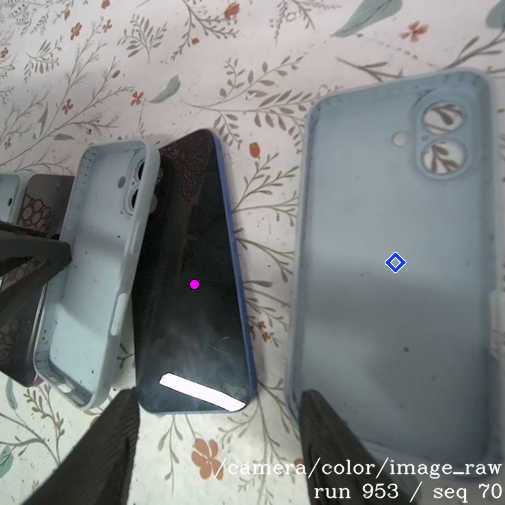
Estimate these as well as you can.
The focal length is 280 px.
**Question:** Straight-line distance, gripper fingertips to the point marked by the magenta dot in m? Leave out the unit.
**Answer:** 0.071

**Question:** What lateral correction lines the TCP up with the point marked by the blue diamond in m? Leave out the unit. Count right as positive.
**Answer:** 0.079

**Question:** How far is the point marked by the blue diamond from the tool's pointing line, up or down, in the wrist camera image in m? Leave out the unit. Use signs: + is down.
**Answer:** -0.025

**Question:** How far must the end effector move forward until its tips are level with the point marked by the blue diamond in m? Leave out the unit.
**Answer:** 0.046

